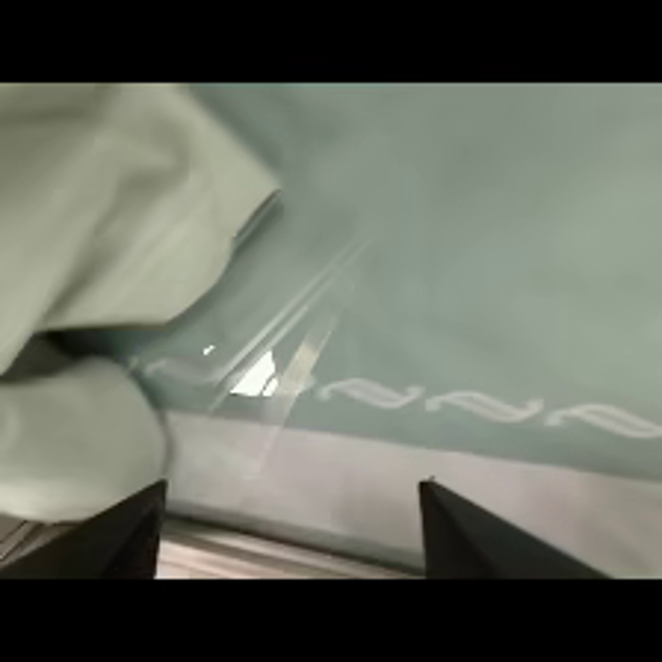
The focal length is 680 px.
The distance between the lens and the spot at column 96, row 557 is 14.1 centimetres.
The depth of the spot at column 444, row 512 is 17.2 centimetres.
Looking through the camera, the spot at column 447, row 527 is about 17.1 centimetres away.
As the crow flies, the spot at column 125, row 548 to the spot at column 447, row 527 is 7.9 centimetres.
